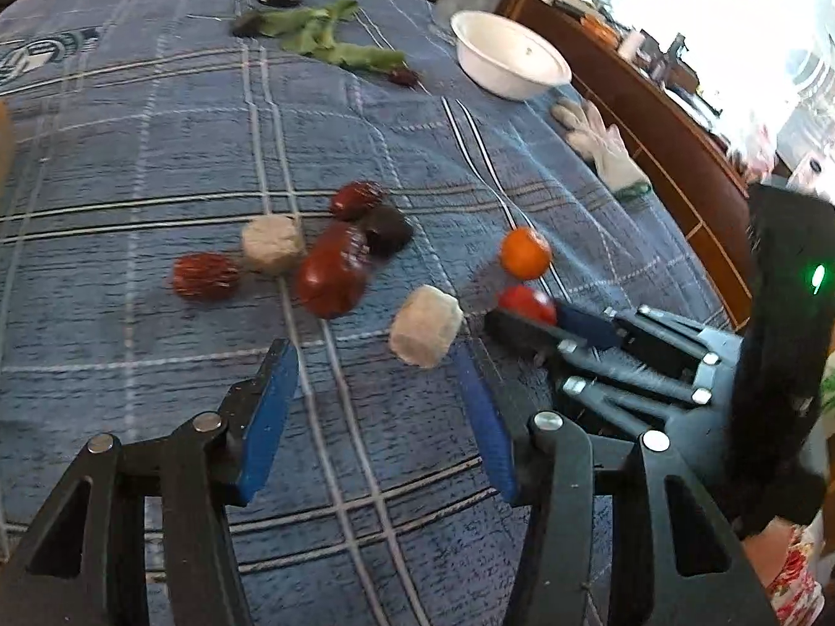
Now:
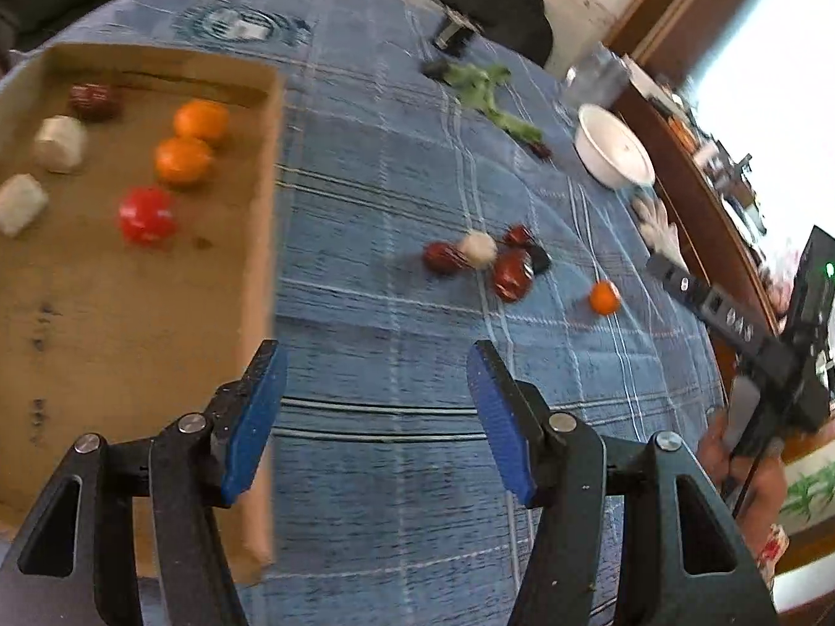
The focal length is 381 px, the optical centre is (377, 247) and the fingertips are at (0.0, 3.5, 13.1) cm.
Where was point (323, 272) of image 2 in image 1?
[42, 347]
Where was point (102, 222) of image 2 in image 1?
out of view
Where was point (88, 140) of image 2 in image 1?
out of view
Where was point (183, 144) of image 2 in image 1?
out of view
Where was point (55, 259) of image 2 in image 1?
out of view
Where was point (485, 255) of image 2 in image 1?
[270, 253]
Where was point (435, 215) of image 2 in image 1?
[209, 211]
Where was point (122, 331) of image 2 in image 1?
out of view
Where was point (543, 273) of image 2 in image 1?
[409, 246]
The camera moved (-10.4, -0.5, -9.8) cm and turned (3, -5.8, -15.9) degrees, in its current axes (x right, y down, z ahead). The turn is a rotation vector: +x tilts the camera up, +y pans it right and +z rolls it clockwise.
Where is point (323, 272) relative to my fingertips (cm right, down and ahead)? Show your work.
Same point in image 1: (42, 347)
Lens distortion: too large to triangulate
Depth by eye ≈ 21.9 cm
Right of the camera = (x - centre x) × depth / focal length = (323 - 377) × 21.9 / 381 = -3.1 cm
Down from the camera = (y - centre y) × depth / focal length = (272 - 247) × 21.9 / 381 = 1.4 cm
Offset = (right, down, depth) - fingertips = (-3.1, 1.4, 21.9) - (0.0, 3.5, 13.1) = (-3.1, -2.1, 8.8) cm
Is that point where the fingertips would close? no
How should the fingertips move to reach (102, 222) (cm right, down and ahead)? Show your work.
Same point in image 1: out of view, so can't triangulate
Depth by eye ≈ 17.0 cm
Right of the camera ≈ -15.2 cm
Down from the camera ≈ -1.4 cm
Offset = (right, down, depth) - fingertips = (-15.2, -1.4, 17.0) - (0.0, 3.5, 13.1) = (-15.2, -4.9, 3.9) cm
Is that point where the fingertips would close? no
